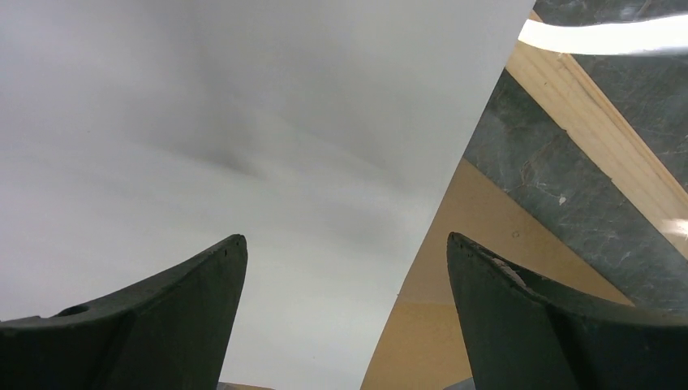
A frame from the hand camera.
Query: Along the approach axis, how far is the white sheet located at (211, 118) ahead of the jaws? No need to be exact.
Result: 6 centimetres
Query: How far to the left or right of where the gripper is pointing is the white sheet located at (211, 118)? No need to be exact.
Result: 6 centimetres to the left
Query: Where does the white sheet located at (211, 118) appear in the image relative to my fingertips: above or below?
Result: above
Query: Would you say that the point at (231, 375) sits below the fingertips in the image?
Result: yes
